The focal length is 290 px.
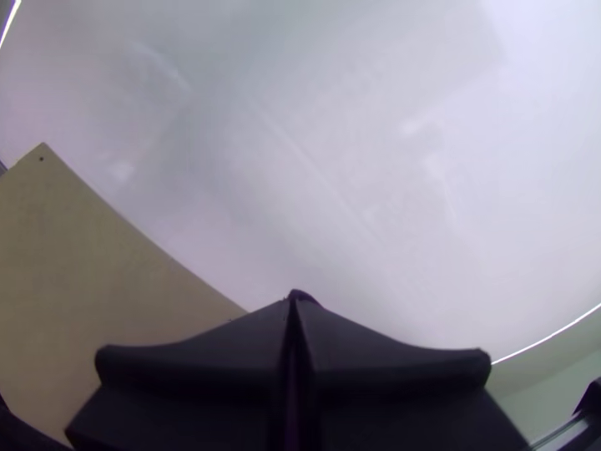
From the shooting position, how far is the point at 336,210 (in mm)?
495

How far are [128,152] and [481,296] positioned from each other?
861 mm

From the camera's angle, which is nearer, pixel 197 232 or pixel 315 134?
pixel 315 134

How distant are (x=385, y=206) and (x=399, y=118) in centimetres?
15.9

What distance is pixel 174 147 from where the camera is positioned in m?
0.436

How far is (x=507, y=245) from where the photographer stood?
516 millimetres

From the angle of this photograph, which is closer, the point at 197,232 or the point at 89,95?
the point at 89,95

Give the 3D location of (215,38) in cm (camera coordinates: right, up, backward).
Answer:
(-11.6, 26.3, -32.8)

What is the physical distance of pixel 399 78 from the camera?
35.0 centimetres

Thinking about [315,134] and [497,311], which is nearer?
[315,134]

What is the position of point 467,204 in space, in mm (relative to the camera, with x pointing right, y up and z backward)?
(306, 40, -465)

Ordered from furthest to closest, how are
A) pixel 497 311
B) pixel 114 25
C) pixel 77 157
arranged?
pixel 497 311 → pixel 77 157 → pixel 114 25

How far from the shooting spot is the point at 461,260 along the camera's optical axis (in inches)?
21.71

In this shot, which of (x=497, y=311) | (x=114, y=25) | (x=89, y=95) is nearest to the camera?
(x=114, y=25)

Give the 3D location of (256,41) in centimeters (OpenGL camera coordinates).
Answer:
(-5.7, 25.1, -33.2)

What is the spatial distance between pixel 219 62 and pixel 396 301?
61.2cm

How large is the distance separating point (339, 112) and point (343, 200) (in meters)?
0.153

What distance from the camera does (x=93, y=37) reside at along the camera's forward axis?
0.307 m

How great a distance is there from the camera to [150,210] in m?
0.517

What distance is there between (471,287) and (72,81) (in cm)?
96.4

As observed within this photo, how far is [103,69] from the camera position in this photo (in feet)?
1.133

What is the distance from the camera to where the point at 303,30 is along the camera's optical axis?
320mm

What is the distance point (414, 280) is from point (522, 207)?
0.290 metres
